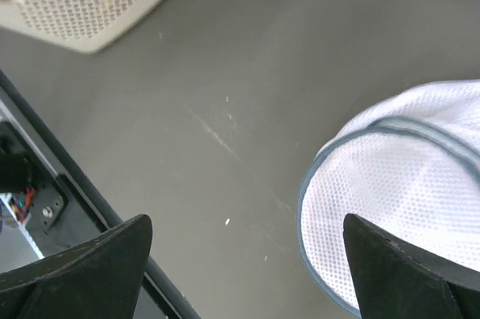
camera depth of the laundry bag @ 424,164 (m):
0.254
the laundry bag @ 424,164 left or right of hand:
right
